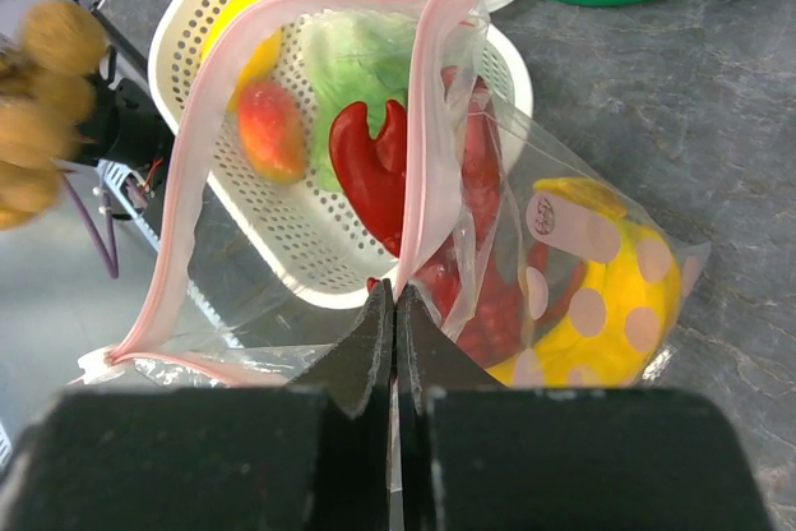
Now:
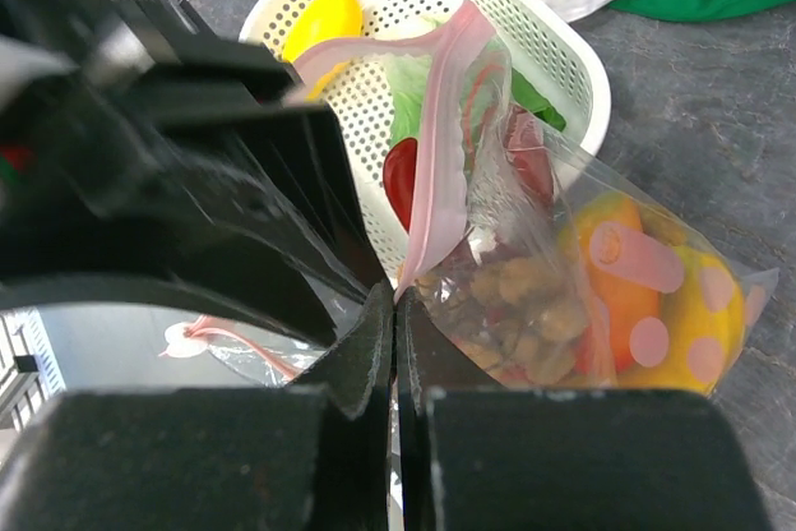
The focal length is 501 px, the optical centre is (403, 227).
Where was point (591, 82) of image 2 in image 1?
[511, 75]
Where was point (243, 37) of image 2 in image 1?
[154, 48]
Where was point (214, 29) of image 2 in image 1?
[130, 40]
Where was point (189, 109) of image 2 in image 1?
moved
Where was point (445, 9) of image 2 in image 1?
hidden
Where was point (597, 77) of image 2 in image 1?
[517, 69]
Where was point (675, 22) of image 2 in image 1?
[594, 6]
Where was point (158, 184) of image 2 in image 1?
moved
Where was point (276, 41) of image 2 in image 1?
[192, 49]
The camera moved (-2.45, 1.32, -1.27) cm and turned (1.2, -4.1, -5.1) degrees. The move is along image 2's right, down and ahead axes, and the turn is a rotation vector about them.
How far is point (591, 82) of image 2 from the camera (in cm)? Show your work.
Same point in image 1: (511, 75)
Lens distortion: small
With the camera's turn undone = (511, 75) rotated by (-1.2, 4.1, 5.1) degrees = (561, 96)
Disparity in x = 561 - 591 = -30 px
Pixels from centre = 561 - 403 = 158 px
Depth = (focal length × move right - pixels from centre × move ahead) / disparity = (501 × (-2.45) - 158 × (-1.27)) / (-30) = (-1227.45 - (-200.66)) / (-30) = -1026.79 / (-30) = 34.2 cm
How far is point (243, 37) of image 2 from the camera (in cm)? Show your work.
Same point in image 1: (154, 48)
Lens distortion: small
With the camera's turn undone = (154, 48) rotated by (-1.2, 4.1, 5.1) degrees = (214, 46)
Disparity in x = 214 - 243 = -29 px
Pixels from centre = 214 - 403 = -189 px
Depth = (focal length × move right - pixels from centre × move ahead) / disparity = (501 × (-2.45) - (-189) × (-1.27)) / (-29) = (-1227.45 - 240.03) / (-29) = -1467.48 / (-29) = 50.6 cm
